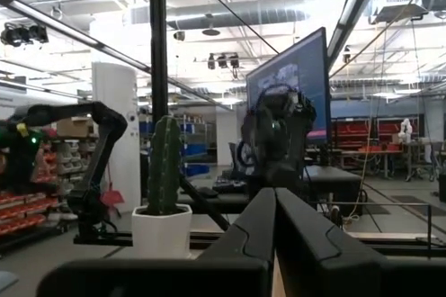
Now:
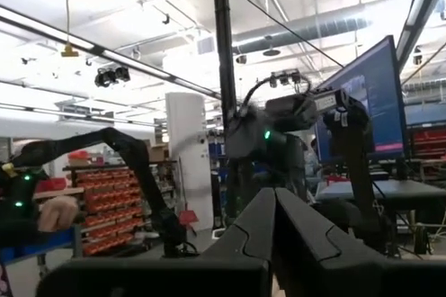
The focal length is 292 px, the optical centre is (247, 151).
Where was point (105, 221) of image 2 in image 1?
[10, 201]
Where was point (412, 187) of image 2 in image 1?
[331, 172]
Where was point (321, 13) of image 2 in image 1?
[263, 0]
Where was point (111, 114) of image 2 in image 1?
[22, 79]
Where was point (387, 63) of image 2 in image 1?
[318, 55]
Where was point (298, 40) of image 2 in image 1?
[239, 24]
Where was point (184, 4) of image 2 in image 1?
out of view
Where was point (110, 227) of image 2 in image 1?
[16, 207]
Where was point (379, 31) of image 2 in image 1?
[315, 26]
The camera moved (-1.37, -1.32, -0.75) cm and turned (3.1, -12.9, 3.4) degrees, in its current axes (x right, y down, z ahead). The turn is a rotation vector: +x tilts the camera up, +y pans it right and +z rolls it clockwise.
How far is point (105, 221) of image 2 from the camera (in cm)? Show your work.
Same point in image 1: (10, 201)
Lens distortion: small
Corrected for the turn = (10, 201) rotated by (-3.1, 12.9, -3.4) degrees = (105, 220)
Parallax in y = 220 − 221 = -1 px, too small to triangulate
Estimated depth ≈ 332.7 cm
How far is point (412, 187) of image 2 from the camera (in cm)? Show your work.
Same point in image 1: (331, 172)
Lens distortion: small
Corrected for the turn = (331, 172) rotated by (-3.1, 12.9, -3.4) degrees = (411, 183)
Parallax in y = 183 − 187 = -4 px, too small to triangulate
Estimated depth ≈ 125.3 cm
